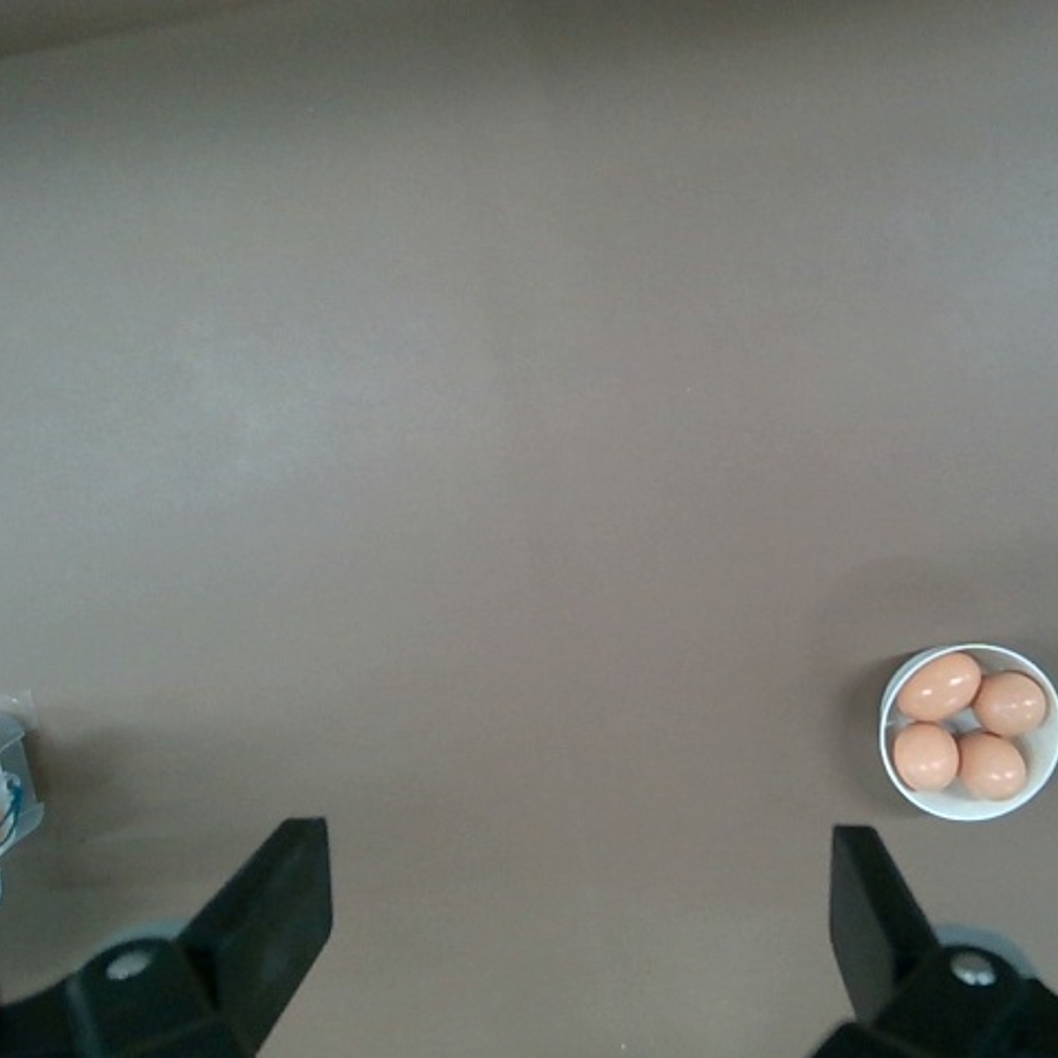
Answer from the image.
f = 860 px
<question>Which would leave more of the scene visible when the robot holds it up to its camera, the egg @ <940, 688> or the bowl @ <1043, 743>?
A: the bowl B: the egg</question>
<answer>B</answer>
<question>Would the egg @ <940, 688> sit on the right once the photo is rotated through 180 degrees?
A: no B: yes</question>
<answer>A</answer>
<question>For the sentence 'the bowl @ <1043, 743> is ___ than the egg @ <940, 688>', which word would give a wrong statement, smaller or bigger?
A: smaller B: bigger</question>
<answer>A</answer>
